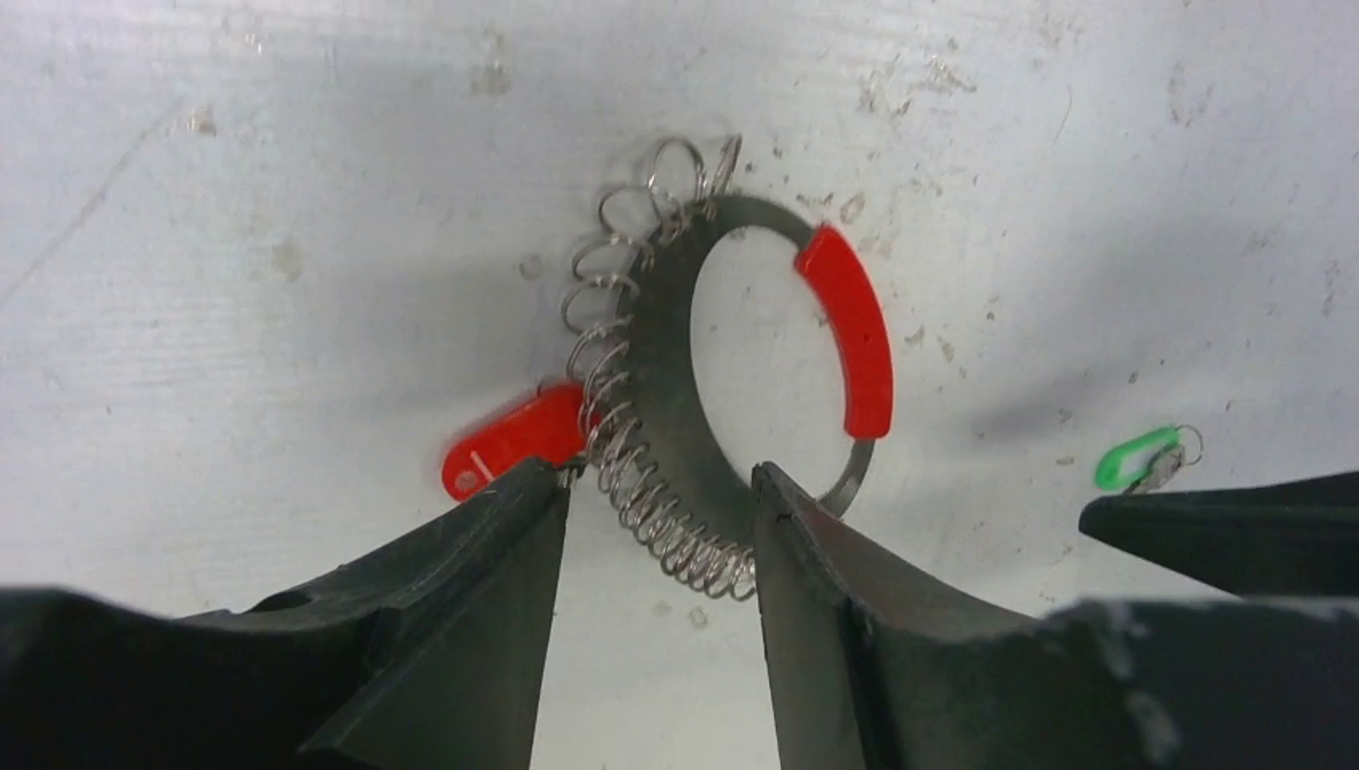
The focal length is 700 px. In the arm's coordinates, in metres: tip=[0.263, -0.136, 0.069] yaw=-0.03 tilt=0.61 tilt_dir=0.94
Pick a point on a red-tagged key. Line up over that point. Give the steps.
Red-tagged key: at (531, 432)
Going straight down, the gripper lands at: (582, 377)
Gap right in the image ≈ -0.017 m
Gap up in the image ≈ -0.014 m
Image right, in the arm's axes = (cos(yaw), sin(yaw)) = (cos(-0.03), sin(-0.03)) = (1.000, -0.030)
Image up, in the arm's axes = (-sin(yaw), cos(yaw)) = (0.030, 1.000)
Move = gap right × image right + gap up × image up = -0.017 × (1.000, -0.030) + (-0.014) × (0.030, 1.000) = (-0.017, -0.013) m
Goal = tip + move = (0.263, -0.136) + (-0.017, -0.013) = (0.246, -0.149) m
Length of the move = √((-0.017)² + (-0.013)²) = 0.021 m
Lined up to begin with (within 0.02 m)? 0.021 ≥ 0.02, so no
